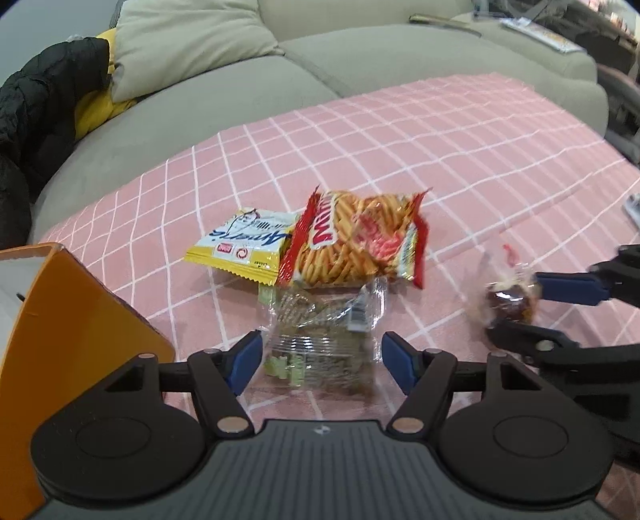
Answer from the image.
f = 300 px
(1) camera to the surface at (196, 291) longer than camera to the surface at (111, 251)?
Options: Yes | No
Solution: No
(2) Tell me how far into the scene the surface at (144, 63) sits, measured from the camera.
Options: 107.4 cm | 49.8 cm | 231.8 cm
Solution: 49.8 cm
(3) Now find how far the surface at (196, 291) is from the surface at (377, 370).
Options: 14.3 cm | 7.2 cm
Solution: 14.3 cm
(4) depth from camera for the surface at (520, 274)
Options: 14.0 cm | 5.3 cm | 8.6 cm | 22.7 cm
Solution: 14.0 cm
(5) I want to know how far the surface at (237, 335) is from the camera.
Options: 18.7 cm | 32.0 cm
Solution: 18.7 cm
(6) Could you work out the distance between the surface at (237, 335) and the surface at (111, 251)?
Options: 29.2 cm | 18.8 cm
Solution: 18.8 cm
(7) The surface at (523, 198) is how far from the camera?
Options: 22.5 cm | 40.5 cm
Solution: 22.5 cm
